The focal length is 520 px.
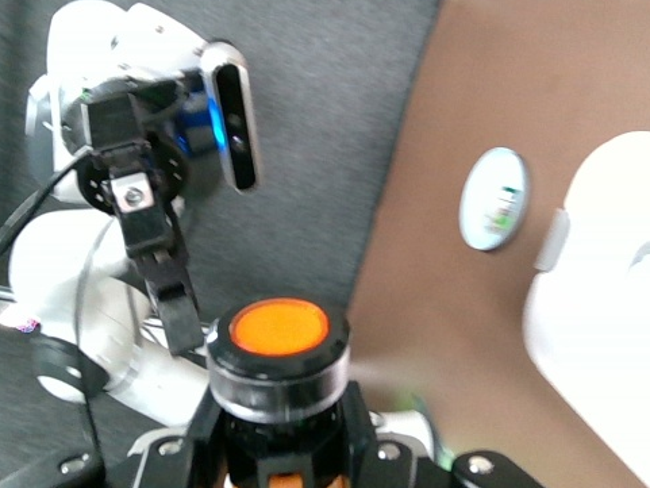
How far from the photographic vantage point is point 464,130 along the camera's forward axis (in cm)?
112.5

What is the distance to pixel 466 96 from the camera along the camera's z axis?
44.99 inches

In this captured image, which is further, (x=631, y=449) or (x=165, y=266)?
(x=631, y=449)

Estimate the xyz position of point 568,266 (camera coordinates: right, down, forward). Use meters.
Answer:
(0.228, 0.021, 0.489)

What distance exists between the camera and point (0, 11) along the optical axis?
133.1cm

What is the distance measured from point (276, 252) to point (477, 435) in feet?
2.991

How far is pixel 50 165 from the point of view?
0.397 m

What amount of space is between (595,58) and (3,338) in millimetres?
1499

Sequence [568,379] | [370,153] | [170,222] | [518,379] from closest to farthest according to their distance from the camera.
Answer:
[170,222]
[568,379]
[518,379]
[370,153]

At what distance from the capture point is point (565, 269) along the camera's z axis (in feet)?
1.610

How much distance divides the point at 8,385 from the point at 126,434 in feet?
1.065

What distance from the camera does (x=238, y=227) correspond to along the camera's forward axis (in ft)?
5.219

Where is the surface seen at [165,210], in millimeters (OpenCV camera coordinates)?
(-99, -21, 325)

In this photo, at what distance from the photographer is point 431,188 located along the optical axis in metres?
1.224

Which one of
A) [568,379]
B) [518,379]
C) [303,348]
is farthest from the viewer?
[518,379]

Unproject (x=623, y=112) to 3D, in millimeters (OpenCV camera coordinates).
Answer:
(391, -172, 671)

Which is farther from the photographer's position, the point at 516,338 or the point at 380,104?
the point at 380,104

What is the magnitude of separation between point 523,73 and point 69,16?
30.51 inches

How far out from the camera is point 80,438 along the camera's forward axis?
46.25 inches

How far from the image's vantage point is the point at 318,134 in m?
1.534

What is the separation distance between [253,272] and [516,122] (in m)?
0.958

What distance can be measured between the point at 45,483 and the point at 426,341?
1.039 m

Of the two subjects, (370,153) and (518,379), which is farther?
(370,153)
